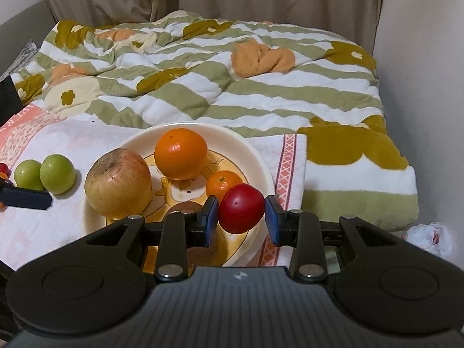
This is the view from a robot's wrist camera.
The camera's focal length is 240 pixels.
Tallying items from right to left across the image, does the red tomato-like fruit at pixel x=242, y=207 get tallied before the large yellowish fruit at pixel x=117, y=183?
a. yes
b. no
a. yes
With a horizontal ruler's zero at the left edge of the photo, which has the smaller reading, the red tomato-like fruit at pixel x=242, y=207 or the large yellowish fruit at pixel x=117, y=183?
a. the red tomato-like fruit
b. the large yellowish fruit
b. the large yellowish fruit
